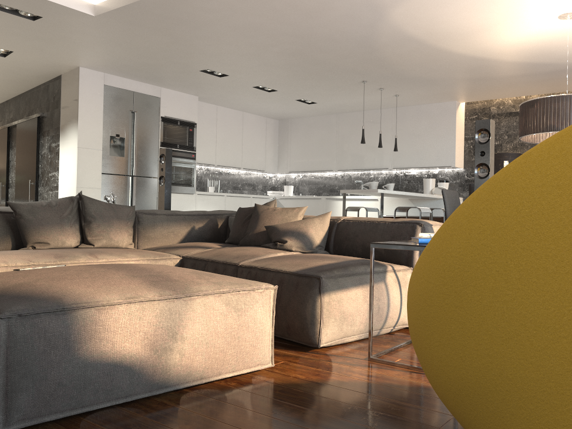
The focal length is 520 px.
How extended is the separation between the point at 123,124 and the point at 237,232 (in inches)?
155

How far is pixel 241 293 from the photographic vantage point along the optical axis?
2.16 metres

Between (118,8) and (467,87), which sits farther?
(467,87)

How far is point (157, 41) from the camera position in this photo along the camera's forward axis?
5.73 meters

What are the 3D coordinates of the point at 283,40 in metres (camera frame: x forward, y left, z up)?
(5.44, 0.02, 1.82)

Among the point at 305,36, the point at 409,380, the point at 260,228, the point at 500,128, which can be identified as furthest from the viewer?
the point at 500,128

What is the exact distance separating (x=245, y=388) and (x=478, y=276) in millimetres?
1363

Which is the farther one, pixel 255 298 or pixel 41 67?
pixel 41 67

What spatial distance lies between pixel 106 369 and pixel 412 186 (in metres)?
7.43

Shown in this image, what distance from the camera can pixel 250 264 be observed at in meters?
3.06

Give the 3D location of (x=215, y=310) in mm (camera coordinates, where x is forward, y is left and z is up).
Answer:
(2060, 273, -373)

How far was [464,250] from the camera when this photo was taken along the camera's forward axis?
97 cm

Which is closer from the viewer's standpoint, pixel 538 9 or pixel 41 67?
pixel 538 9

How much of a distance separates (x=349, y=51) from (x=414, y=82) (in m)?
1.54

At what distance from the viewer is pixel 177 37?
555cm

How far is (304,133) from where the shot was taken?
32.0ft

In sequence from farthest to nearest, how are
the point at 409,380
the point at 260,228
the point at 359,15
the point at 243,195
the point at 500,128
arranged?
the point at 243,195 → the point at 500,128 → the point at 359,15 → the point at 260,228 → the point at 409,380

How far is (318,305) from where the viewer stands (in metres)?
2.59

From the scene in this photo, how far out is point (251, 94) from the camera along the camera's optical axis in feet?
26.3

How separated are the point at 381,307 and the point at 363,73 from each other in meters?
4.38

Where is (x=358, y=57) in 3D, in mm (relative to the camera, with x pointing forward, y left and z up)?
(5879, -835, 1806)

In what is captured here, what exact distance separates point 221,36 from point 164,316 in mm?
4149

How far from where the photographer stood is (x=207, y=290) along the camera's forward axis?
207 centimetres
